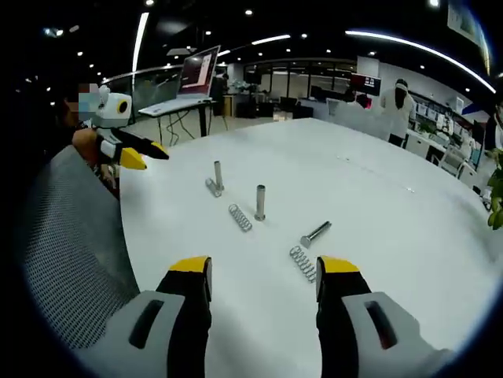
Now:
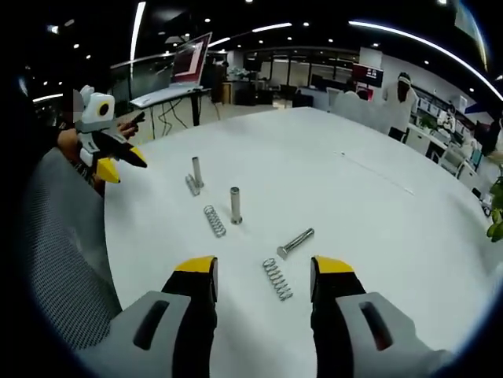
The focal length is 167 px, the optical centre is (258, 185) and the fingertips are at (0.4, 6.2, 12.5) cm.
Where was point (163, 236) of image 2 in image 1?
[188, 233]
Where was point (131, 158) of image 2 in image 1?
[152, 152]
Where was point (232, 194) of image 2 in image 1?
[258, 192]
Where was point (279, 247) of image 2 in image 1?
[303, 237]
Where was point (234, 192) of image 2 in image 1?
[260, 189]
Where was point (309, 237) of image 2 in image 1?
[327, 229]
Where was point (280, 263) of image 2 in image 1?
[304, 250]
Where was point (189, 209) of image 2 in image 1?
[212, 208]
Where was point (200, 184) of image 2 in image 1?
[220, 187]
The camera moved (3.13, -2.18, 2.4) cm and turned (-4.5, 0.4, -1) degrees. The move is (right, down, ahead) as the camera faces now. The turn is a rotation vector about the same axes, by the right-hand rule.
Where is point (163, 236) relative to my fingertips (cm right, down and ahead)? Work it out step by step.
Match in image 1: (188, 233)
Lens distortion: too large to triangulate
Depth ≈ 20.4 cm
Right of the camera ≈ -13.7 cm
Down from the camera ≈ 7.3 cm
Offset = (right, down, depth) - fingertips = (-13.7, 7.3, 20.4) - (0.4, 6.2, 12.5) = (-14.1, 1.1, 7.9) cm
Between the fingers? no
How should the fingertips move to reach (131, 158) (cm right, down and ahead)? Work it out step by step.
Match in image 1: (152, 152)
Lens distortion: too large to triangulate
Depth ≈ 22.3 cm
Right of the camera ≈ -21.7 cm
Down from the camera ≈ -4.7 cm
Offset = (right, down, depth) - fingertips = (-21.7, -4.7, 22.3) - (0.4, 6.2, 12.5) = (-22.1, -10.9, 9.8) cm
Between the fingers? no
